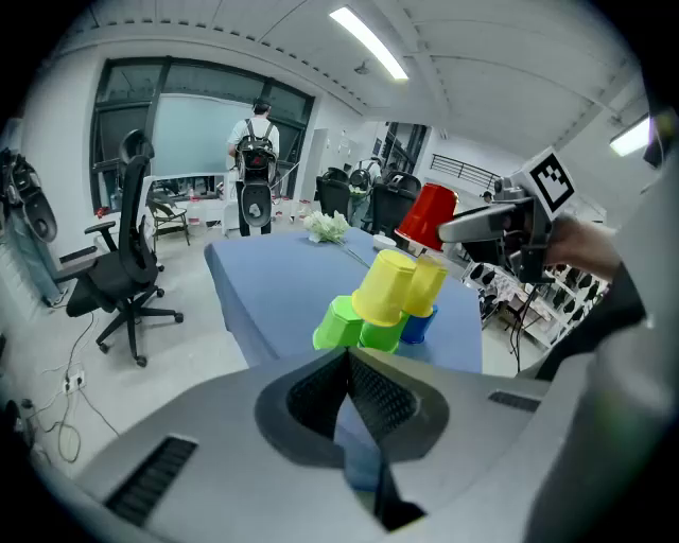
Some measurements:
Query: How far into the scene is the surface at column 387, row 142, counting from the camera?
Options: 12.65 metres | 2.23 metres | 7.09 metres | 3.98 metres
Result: 3.98 metres
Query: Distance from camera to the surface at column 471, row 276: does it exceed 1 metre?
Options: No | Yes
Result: Yes
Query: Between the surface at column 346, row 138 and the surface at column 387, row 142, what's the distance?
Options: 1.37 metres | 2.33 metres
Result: 2.33 metres
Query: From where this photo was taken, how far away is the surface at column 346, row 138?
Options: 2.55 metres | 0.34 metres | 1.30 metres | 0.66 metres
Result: 2.55 metres
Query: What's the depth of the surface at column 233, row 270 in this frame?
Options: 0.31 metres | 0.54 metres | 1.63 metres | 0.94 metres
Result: 0.31 metres
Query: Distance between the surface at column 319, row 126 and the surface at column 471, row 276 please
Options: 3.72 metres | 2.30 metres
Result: 3.72 metres
